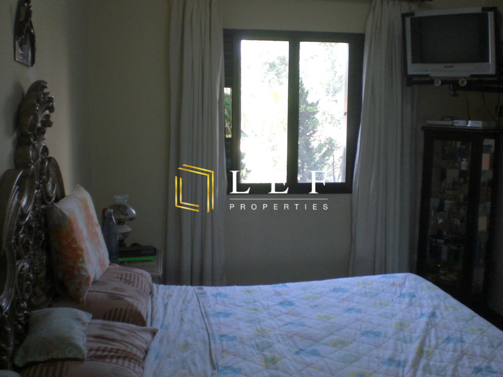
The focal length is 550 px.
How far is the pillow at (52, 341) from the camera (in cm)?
179.6
